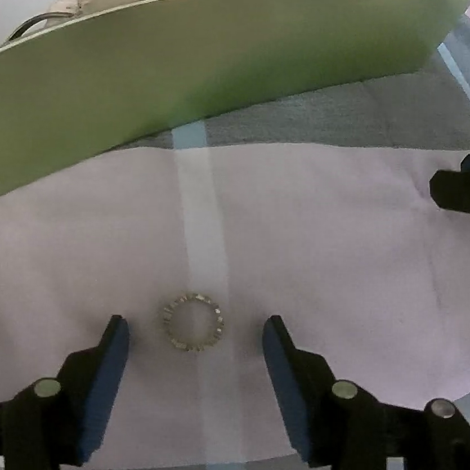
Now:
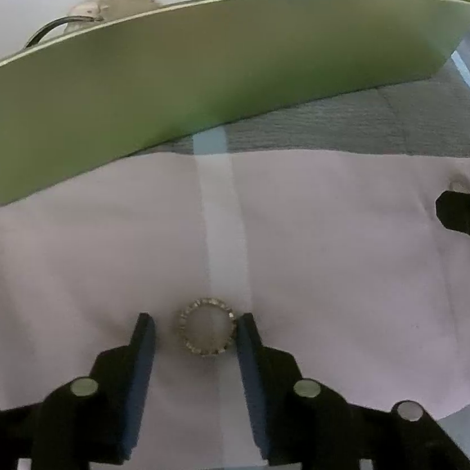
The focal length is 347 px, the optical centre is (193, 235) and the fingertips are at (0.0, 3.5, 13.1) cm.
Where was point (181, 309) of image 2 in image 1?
[166, 304]
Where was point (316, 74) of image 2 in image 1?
[298, 66]
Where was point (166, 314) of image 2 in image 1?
[147, 310]
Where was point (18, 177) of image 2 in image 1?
out of view
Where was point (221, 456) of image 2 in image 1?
[203, 452]
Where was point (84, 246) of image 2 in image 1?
[63, 242]
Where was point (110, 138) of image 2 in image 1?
[90, 132]
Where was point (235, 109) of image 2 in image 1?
[215, 102]
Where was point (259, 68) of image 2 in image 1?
[237, 62]
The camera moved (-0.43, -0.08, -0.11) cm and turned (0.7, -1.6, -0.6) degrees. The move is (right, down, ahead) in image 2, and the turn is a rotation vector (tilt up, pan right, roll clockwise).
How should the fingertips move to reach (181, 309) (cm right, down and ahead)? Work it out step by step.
In image 1: (166, 304)
Lens distortion: small
With the camera's turn undone = (166, 304) rotated by (-0.7, 1.6, 0.6) degrees = (175, 308)
Shift in x = 175 - 181 = -6 px, too small to triangulate
Depth ≈ 12.9 cm
Right of the camera = (x - centre x) · depth / focal length = (181 - 193) · 12.9 / 347 = -0.4 cm
Down from the camera = (y - centre y) · depth / focal length = (309 - 235) · 12.9 / 347 = 2.8 cm
Offset = (right, down, depth) - fingertips = (-0.4, 2.8, 12.9) - (0.0, 3.5, 13.1) = (-0.4, -0.7, -0.2) cm
Between the fingers? yes
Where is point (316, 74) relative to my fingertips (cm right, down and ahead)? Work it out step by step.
In image 1: (298, 66)
Lens distortion: too large to triangulate
Depth ≈ 13.8 cm
Right of the camera ≈ 5.6 cm
Down from the camera ≈ -7.3 cm
Offset = (right, down, depth) - fingertips = (5.6, -7.3, 13.8) - (0.0, 3.5, 13.1) = (5.6, -10.8, 0.7) cm
Between the fingers? no
